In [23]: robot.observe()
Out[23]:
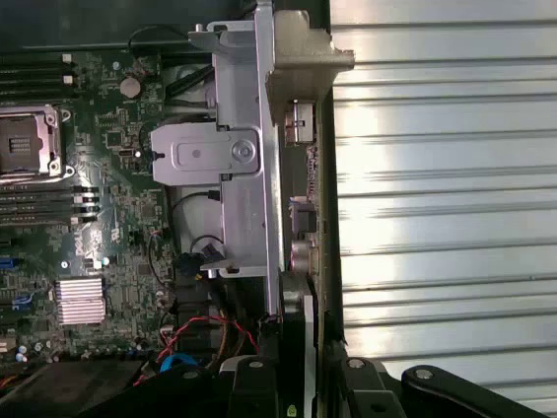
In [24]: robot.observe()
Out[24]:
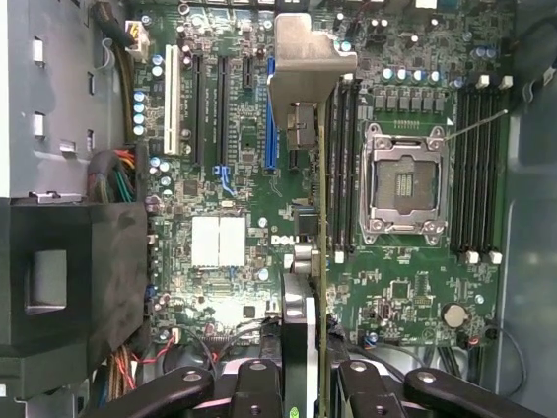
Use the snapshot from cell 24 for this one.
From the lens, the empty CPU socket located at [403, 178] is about 13.1 inches away.
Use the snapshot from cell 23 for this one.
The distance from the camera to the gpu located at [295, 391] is 5.1 inches.
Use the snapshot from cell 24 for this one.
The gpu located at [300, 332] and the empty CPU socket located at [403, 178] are 9.3 inches apart.
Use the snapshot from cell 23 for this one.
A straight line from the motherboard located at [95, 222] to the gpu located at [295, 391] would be 14.3 inches long.
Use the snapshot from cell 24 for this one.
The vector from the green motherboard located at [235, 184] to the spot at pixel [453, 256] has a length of 7.9 inches.
